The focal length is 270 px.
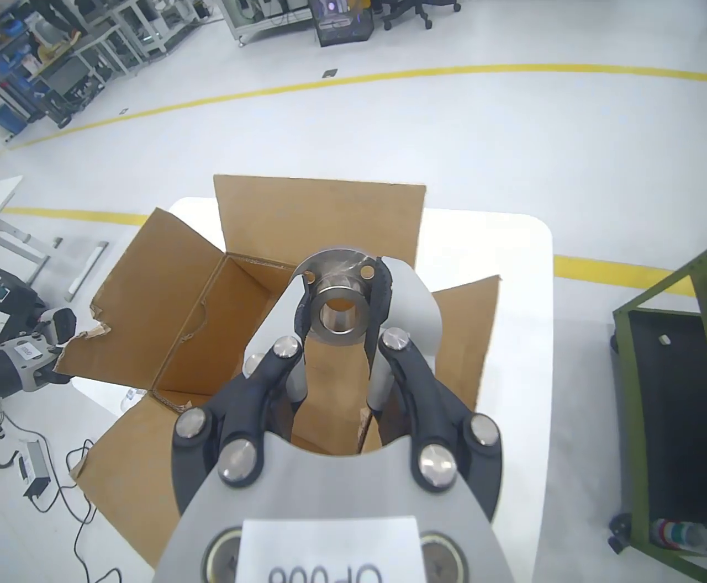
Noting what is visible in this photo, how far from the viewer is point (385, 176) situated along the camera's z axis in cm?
145.3

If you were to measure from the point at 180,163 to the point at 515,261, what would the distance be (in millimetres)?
2396

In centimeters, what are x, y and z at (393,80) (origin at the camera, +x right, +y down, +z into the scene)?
(37.9, -145.4, 182.2)

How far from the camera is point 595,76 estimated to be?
4.511 feet

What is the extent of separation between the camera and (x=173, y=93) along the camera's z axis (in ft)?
8.88

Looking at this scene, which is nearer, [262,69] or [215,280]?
[215,280]

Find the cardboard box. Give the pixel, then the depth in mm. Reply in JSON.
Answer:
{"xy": [182, 310], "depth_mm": 397}

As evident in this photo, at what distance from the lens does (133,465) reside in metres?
0.29

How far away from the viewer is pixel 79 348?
29.4 cm

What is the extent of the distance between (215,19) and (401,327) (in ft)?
17.84

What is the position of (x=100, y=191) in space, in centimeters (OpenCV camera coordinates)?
(-203.7, -78.9, 217.0)

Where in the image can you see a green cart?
(658, 310)

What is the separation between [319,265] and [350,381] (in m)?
0.36

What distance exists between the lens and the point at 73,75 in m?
3.10

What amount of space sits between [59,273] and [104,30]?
349.5 centimetres

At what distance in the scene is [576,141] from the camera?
1.23 metres

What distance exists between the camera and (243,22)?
262.3 cm

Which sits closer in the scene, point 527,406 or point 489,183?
point 527,406

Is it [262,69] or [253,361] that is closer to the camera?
[253,361]

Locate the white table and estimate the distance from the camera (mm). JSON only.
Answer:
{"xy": [524, 330], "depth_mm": 408}

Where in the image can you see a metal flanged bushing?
(337, 319)
